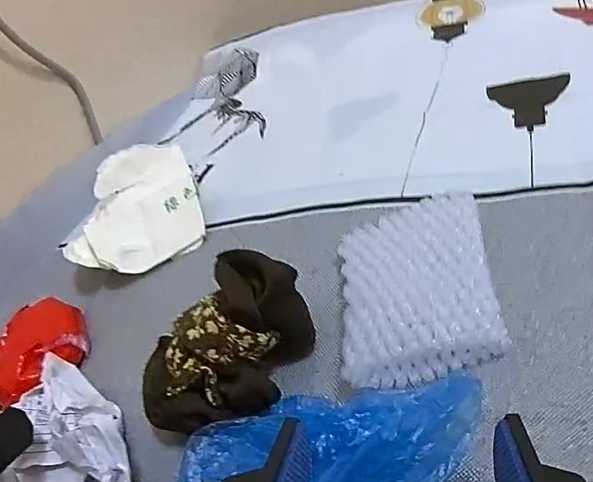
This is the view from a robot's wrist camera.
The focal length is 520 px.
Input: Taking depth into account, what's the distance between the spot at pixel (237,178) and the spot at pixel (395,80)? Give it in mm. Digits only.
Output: 139
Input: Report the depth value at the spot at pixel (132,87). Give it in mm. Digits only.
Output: 483
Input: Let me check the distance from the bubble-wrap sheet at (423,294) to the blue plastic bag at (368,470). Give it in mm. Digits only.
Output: 76
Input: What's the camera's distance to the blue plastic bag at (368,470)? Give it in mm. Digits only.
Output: 132
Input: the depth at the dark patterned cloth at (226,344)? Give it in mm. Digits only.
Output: 182
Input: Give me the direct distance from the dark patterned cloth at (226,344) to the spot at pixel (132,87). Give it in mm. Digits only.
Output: 383
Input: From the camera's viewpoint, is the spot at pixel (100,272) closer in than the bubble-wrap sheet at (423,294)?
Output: no
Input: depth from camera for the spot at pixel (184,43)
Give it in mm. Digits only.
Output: 554
